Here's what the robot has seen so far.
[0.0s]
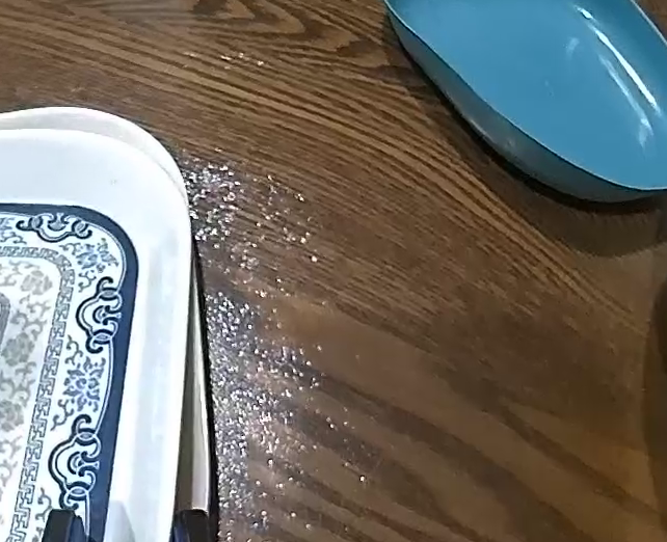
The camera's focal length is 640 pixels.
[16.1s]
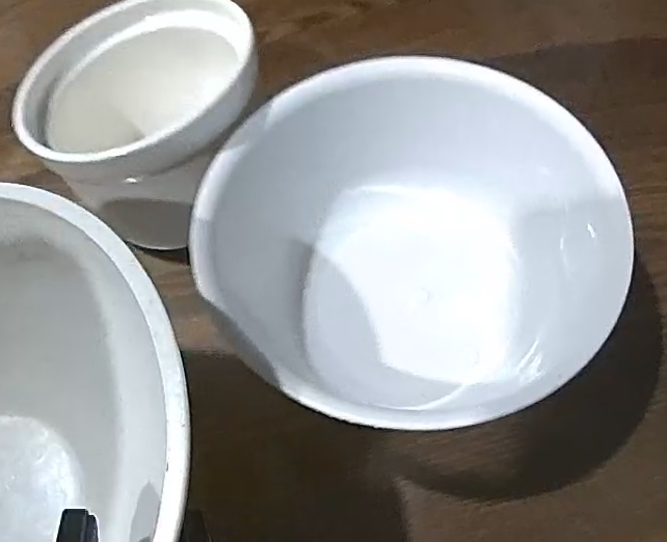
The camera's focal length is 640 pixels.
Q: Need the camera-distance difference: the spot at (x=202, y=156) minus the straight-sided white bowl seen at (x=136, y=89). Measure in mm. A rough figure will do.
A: -38
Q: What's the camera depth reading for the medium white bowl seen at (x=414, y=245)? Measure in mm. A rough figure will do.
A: 204
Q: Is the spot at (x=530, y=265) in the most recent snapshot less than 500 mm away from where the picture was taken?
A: yes
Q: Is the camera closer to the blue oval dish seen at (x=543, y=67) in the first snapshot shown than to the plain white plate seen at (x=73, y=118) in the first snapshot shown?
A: no
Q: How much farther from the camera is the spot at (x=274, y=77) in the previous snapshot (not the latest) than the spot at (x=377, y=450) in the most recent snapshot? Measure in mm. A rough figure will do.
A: 38
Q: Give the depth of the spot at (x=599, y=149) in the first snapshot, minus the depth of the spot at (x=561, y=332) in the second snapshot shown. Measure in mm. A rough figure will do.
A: 71
